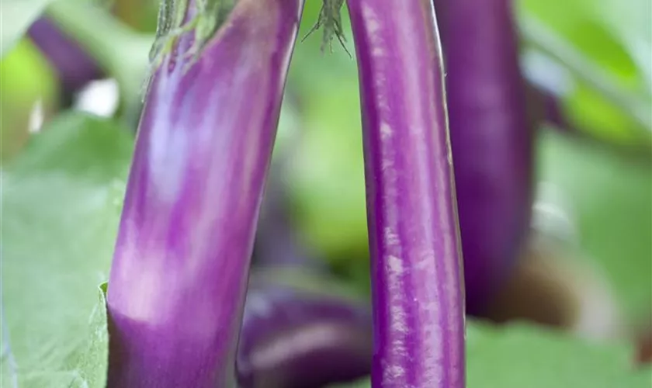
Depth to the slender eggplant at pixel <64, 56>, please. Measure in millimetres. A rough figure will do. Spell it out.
one thousand fifty-two millimetres
